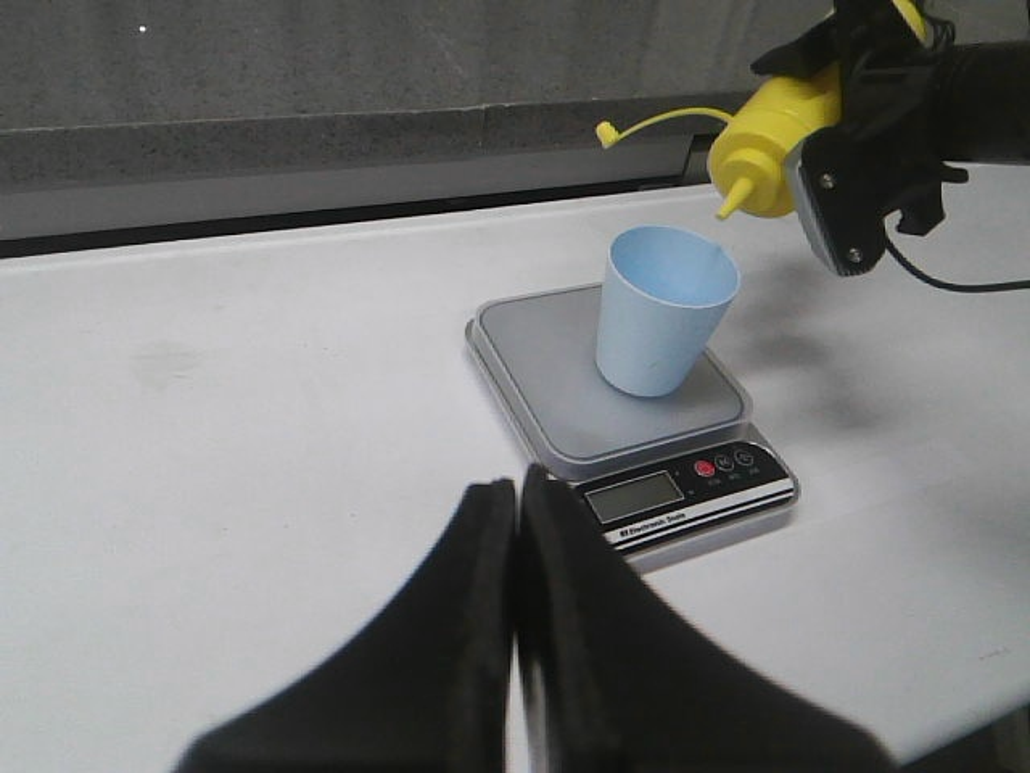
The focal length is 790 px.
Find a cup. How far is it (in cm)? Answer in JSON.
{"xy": [670, 285], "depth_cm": 48.1}
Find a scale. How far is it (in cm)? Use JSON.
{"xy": [678, 475], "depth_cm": 45.8}
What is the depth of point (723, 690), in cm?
6.6
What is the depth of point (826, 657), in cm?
40.8
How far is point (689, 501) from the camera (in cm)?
44.6
